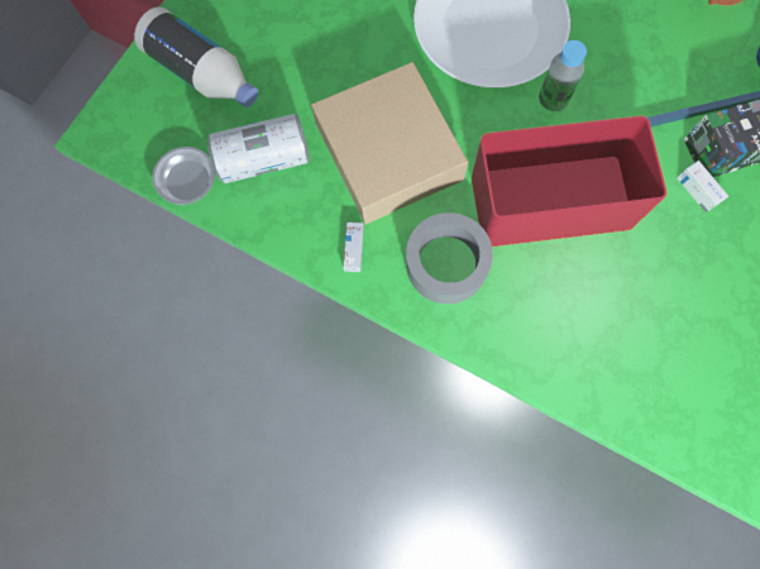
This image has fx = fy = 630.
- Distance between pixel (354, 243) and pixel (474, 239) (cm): 15.6
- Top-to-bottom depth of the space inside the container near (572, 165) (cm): 10.6
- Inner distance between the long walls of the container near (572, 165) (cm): 10.4
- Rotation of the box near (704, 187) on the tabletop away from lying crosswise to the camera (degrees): 57
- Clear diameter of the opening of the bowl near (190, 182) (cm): 7.6
